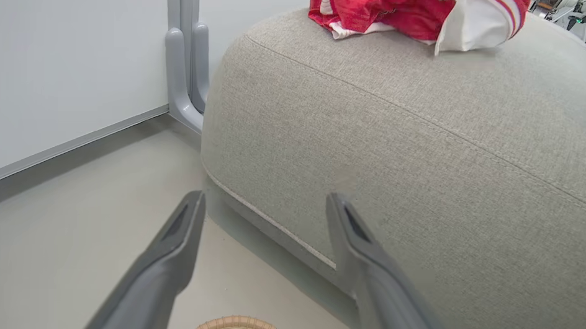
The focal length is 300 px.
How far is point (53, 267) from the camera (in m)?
0.444
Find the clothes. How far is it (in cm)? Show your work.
Position in the image: (387, 0)
Endpoints: (308, 13), (527, 13)
Span in pixels = 527 - 308 = 219 px
Real span ~ 24.0 cm
Distance from the camera = focal length * real span / span in pixels = 300 * 24.0 / 219 = 32.9 cm
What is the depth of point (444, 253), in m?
0.290
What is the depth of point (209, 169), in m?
0.471
